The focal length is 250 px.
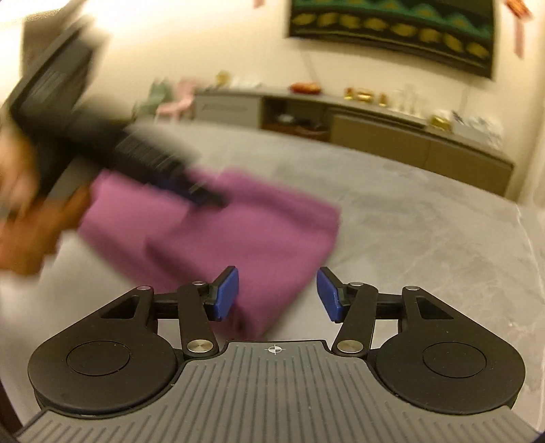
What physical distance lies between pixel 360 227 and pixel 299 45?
1730 millimetres

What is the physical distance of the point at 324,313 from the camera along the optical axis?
0.19 m

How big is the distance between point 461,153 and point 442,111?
375 millimetres

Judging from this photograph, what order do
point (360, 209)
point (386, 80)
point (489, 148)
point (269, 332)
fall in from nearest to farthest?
point (269, 332)
point (360, 209)
point (489, 148)
point (386, 80)

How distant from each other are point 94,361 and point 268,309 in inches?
4.70

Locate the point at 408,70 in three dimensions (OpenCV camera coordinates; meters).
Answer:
(0.839, -0.952, 1.291)

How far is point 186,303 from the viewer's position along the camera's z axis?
8.0cm

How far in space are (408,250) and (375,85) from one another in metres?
1.57

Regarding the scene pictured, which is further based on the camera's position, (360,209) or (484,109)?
(484,109)

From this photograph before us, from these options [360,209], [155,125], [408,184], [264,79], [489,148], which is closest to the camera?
[360,209]

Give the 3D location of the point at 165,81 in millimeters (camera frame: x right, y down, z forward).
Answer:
(-1129, -1357, 2103)

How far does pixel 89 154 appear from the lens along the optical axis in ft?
0.42

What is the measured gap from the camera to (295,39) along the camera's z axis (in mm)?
1495

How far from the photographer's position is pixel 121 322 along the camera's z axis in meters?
0.06

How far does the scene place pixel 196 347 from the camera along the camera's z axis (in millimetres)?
58

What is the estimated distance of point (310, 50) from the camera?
4.935 feet

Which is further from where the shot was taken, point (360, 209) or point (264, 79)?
point (264, 79)

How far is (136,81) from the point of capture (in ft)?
7.42

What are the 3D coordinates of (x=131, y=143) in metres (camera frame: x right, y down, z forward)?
(-0.089, -0.045, 0.132)

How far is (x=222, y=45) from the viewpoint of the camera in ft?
5.67

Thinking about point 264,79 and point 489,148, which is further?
point 264,79

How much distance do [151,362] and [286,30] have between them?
74.80 inches

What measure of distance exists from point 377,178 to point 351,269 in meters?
0.26
